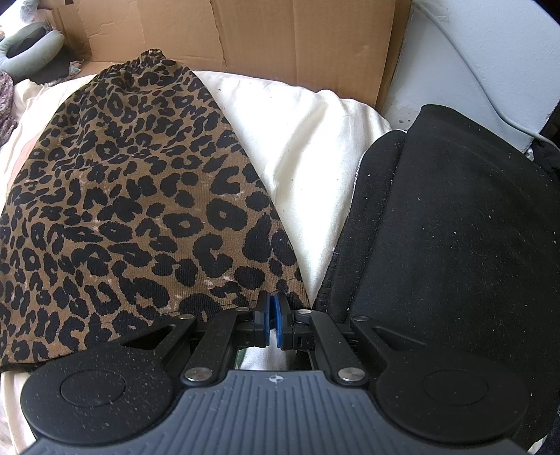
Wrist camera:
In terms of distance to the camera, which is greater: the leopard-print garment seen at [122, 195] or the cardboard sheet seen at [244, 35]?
The cardboard sheet.
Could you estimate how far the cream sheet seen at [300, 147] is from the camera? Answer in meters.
About 0.222 m.
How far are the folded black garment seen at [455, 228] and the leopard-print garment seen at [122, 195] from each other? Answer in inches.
About 9.7 in.
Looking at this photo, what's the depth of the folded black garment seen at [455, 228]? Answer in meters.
About 0.155 m.
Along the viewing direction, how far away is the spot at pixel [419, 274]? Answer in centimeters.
About 15.0 cm.
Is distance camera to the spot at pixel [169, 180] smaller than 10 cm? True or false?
False.
